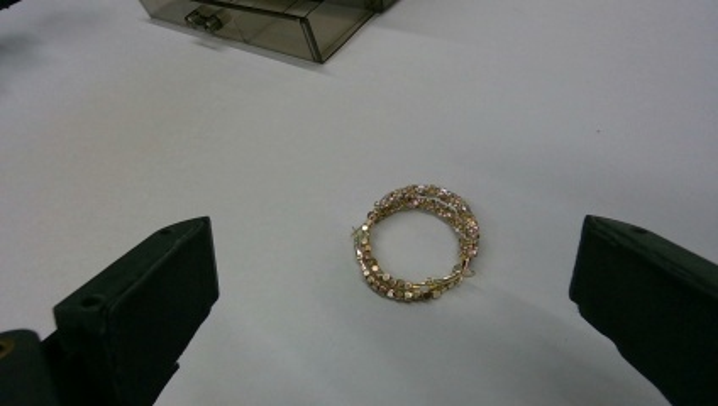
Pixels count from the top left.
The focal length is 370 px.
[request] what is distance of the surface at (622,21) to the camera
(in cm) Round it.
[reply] I'd estimate 20 cm.
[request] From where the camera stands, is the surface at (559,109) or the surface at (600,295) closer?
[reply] The surface at (600,295) is closer to the camera.
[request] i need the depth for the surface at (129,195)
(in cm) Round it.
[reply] The camera is 20 cm from the surface at (129,195).
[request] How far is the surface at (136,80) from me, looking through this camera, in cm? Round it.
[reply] About 28 cm.
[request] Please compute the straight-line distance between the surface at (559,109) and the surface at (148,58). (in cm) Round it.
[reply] 30 cm
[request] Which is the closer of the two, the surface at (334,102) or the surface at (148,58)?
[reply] That's the surface at (334,102).
